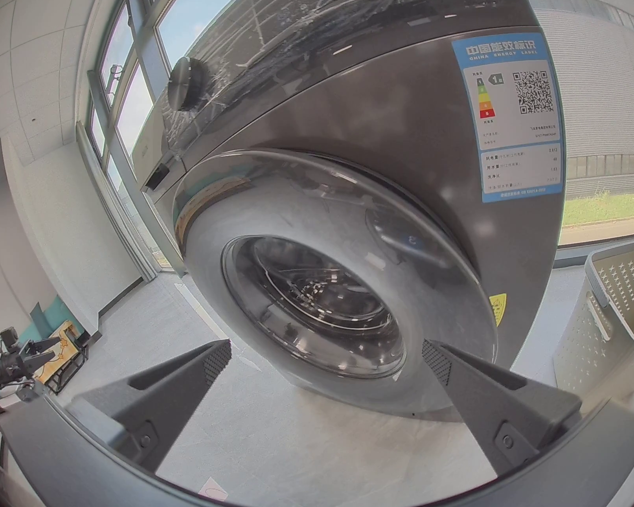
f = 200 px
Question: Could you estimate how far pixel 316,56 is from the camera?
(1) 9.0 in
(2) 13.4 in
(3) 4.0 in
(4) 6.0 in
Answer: 3

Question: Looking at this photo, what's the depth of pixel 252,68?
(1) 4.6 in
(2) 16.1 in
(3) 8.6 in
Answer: 1

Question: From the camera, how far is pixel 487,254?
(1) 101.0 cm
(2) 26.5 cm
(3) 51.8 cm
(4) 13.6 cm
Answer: 4

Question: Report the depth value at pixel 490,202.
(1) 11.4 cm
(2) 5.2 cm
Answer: 1

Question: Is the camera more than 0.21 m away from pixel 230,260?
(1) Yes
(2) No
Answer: 1

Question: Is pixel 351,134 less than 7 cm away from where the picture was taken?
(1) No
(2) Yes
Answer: 1

